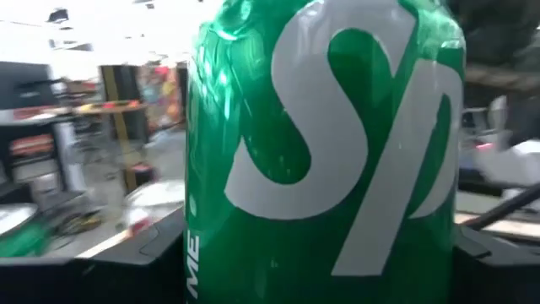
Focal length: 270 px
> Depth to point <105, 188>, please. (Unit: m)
3.50 m
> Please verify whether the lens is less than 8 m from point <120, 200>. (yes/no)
yes
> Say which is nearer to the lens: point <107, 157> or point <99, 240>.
point <99, 240>
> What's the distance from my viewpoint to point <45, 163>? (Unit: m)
3.07 m
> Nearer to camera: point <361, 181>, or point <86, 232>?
point <361, 181>
